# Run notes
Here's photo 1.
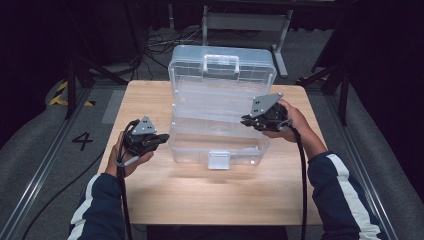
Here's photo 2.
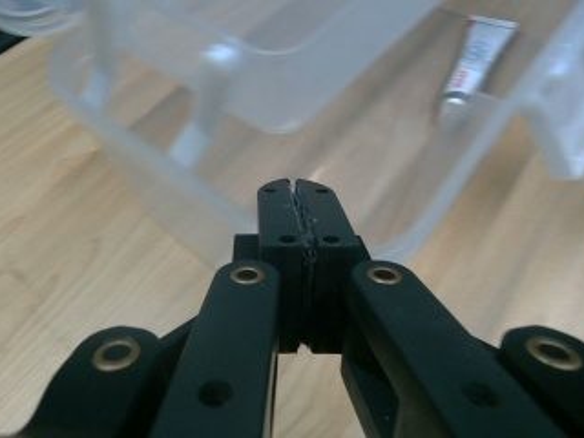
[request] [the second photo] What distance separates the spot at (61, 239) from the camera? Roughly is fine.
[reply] About 24cm
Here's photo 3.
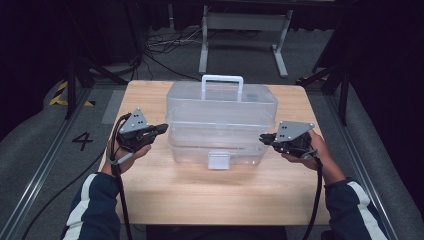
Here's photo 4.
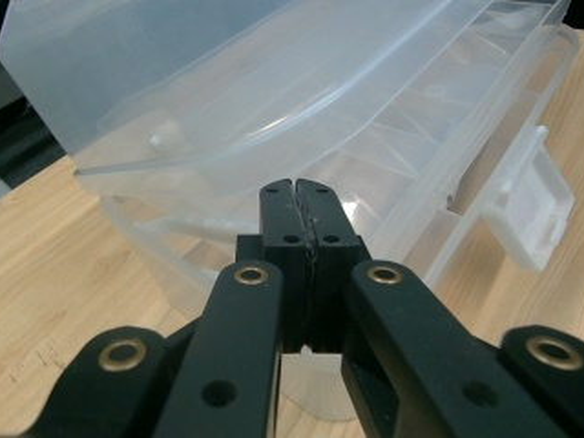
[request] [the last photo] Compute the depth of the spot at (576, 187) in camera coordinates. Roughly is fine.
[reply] About 33cm
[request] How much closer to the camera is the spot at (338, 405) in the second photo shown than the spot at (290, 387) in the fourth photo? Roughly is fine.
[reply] 5cm
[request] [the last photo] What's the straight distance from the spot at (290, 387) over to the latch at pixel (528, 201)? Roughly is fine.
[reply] About 17cm
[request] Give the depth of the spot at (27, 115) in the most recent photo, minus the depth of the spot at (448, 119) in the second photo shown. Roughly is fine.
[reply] 150cm
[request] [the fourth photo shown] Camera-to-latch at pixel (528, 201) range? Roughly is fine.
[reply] About 23cm
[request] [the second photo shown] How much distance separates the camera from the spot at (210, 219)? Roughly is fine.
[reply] About 24cm
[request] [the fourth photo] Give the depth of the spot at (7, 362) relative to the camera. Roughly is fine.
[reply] About 26cm
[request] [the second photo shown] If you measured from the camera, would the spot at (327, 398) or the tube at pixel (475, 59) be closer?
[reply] The spot at (327, 398)
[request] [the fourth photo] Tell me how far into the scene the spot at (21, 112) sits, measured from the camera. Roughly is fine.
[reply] About 176cm
